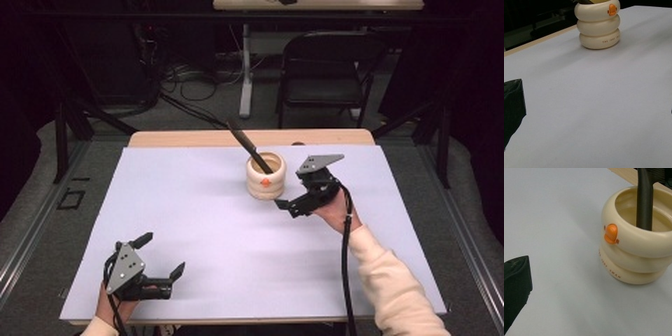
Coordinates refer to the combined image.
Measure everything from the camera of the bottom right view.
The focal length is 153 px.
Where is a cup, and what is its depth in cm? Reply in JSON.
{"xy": [642, 248], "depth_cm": 14.9}
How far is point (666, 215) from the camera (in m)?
0.20
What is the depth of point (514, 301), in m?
0.07
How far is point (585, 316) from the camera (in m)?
0.19
